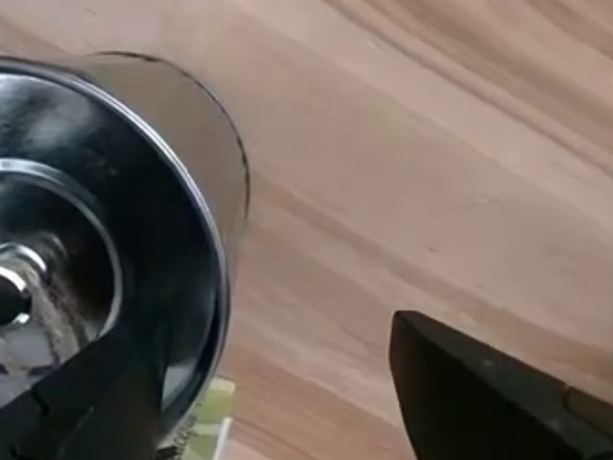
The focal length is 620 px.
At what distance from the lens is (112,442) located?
0.072 meters

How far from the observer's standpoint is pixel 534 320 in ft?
0.638

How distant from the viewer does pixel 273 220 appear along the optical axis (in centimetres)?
17.7

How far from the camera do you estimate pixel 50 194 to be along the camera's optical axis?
0.322 feet

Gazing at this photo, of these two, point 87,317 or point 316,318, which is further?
point 316,318

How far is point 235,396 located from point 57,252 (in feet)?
0.343

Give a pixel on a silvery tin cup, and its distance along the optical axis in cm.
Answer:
[0, 256], 9.6 cm

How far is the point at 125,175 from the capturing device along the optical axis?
0.327ft

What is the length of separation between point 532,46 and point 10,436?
15.9 centimetres

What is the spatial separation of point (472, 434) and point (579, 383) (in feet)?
0.452

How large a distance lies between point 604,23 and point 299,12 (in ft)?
0.262

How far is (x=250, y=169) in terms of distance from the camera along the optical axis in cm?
17.1

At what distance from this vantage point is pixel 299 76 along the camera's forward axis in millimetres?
166

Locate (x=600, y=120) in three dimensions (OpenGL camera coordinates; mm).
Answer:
(79, 30, -179)

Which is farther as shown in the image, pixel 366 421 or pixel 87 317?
pixel 366 421

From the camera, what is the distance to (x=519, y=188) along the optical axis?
182 millimetres

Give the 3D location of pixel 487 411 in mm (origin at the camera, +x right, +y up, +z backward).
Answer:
(22, -22, -78)

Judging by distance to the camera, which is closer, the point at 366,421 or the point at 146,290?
the point at 146,290
